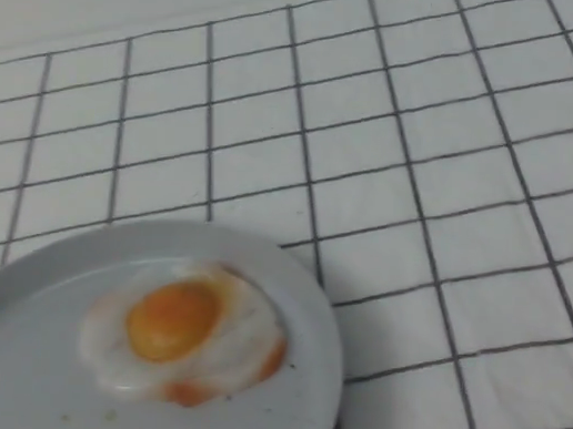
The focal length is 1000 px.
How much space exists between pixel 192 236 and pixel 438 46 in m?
0.18

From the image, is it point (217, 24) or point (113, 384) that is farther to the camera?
point (217, 24)

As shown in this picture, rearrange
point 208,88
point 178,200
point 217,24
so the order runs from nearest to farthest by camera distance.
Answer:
point 178,200 < point 208,88 < point 217,24

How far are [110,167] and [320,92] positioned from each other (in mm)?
115

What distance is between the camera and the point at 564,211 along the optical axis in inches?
16.89

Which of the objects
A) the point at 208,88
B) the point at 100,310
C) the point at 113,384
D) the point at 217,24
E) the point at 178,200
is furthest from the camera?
the point at 217,24

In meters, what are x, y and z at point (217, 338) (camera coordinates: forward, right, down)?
(0.404, -0.027, 0.049)

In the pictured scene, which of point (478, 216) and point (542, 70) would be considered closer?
point (478, 216)

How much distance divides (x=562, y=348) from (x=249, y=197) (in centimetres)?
16.8

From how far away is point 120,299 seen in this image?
1.418ft

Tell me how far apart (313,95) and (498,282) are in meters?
0.17

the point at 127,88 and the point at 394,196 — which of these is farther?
the point at 127,88

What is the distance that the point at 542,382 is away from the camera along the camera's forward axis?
0.37 meters

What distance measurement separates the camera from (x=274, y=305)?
0.41 meters

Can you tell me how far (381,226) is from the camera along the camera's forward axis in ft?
1.46

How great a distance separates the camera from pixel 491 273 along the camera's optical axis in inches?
16.21

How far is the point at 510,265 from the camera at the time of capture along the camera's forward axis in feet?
1.35

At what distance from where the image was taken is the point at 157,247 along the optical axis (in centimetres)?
44.7

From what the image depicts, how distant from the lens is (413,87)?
513 mm

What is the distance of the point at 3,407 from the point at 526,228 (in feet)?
0.74

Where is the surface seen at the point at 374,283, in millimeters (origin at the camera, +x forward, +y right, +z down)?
(421, 37, 29)

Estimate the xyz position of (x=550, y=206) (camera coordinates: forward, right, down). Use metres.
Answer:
(0.432, 0.114, -0.003)

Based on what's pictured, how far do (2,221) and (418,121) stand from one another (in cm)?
20.9
